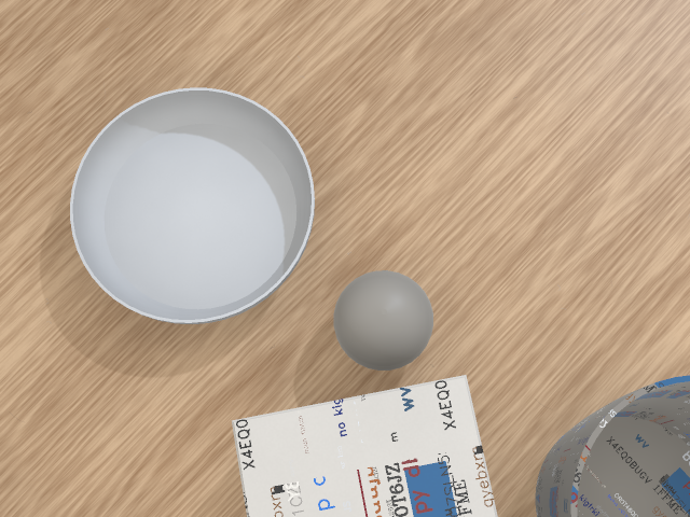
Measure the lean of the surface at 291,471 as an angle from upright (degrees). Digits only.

90

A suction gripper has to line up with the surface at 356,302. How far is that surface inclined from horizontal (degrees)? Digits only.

36

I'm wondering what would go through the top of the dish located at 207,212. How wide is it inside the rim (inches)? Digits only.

3.8

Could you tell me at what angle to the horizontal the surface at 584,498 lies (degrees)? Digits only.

0

